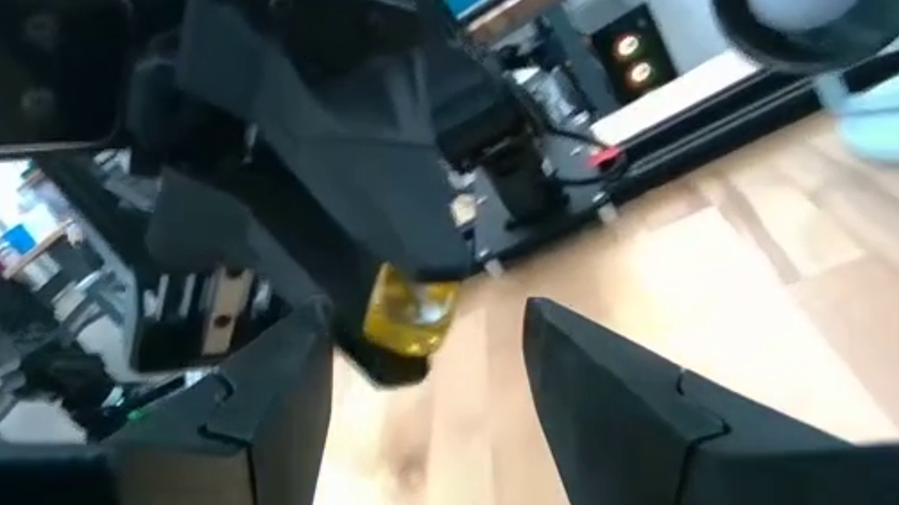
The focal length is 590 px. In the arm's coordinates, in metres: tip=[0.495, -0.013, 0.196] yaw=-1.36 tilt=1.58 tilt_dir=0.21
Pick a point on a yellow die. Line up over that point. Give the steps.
Yellow die: at (410, 308)
Where the gripper would land: (437, 324)
Offset right in the image ≈ -0.001 m
Offset up in the image ≈ -0.008 m, ignoring height (the point only appears above the landing spot because of the viewpoint)
Image right, in the arm's axes = (cos(yaw), sin(yaw)) = (cos(-1.36), sin(-1.36)) = (0.209, -0.978)
Image up, in the arm's axes = (-sin(yaw), cos(yaw)) = (0.978, 0.209)
Move = offset right · image right + offset up · image up = -0.001 · (0.209, -0.978) + (-0.008) · (0.978, 0.209) = (-0.008, -0.001) m
Target = tip + move = (0.495, -0.013) + (-0.008, -0.001) = (0.487, -0.014) m
Length of the move = √((-0.008)² + (-0.001)²) = 0.008 m
Lined up before moving (within 0.02 m)? 0.008 < 0.02, so yes
